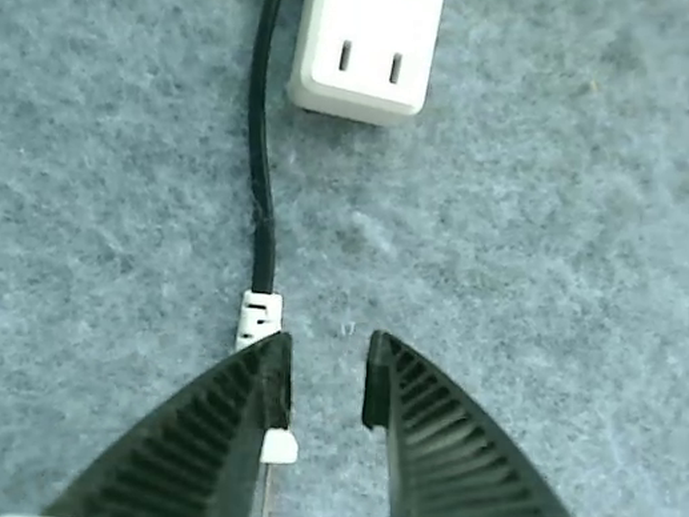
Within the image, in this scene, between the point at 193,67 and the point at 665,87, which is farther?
the point at 665,87

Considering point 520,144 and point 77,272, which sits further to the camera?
point 520,144

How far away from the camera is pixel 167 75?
0.139 metres

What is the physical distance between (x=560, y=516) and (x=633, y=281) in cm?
10.8

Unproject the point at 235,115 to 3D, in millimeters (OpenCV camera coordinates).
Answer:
(-26, -35, 144)

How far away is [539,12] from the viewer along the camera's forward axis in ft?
0.518

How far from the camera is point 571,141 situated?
0.537ft

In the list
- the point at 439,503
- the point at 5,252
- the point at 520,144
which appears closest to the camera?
the point at 439,503

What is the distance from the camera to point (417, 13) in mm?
131

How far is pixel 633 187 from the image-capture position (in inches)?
6.65

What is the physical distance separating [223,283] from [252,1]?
2.68 inches

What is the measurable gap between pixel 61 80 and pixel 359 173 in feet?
0.238

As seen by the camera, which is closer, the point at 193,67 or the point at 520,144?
the point at 193,67

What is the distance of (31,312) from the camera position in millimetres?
138

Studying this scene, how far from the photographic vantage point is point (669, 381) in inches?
7.03

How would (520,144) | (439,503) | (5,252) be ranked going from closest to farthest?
(439,503) → (5,252) → (520,144)

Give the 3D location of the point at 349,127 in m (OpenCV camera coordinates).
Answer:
(0.001, -0.033, 0.150)

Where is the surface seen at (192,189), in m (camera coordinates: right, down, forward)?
(-0.037, -0.017, 0.143)

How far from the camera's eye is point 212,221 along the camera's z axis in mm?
145

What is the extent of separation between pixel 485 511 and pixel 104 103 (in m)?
0.115

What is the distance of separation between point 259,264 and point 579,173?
0.090 meters

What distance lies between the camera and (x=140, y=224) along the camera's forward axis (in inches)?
5.57
